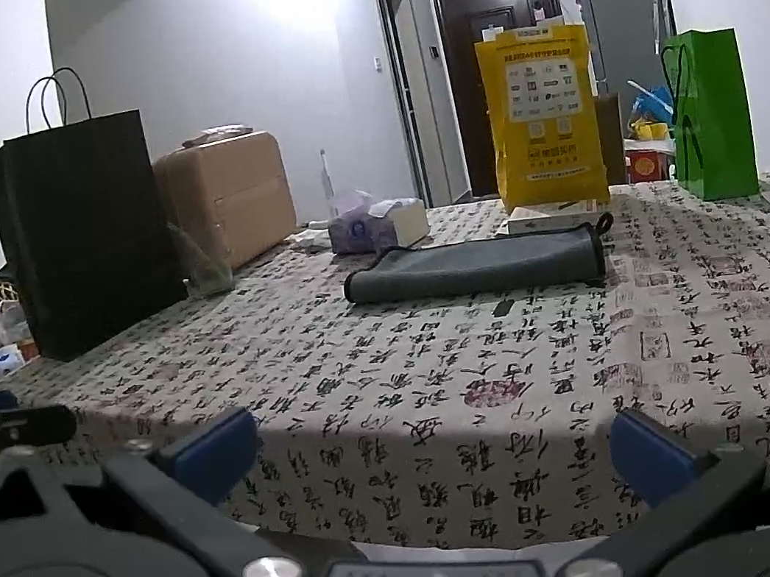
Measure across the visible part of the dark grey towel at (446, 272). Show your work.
Physical span ≈ 28.8 cm
Endpoints: (345, 289), (601, 247)
Span in pixels = √((601 - 345)² + (289 - 247)²) = 259 px
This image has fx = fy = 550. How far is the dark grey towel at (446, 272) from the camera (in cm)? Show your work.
Depth = focal length · physical span / span in pixels = 550 · 28.8 / 259 = 61.2 cm
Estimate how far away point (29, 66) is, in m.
2.24
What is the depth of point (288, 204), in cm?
111.0
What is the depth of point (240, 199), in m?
0.94
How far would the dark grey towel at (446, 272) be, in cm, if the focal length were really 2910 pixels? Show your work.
Depth = focal length · physical span / span in pixels = 2910 · 28.8 / 259 = 323.6 cm
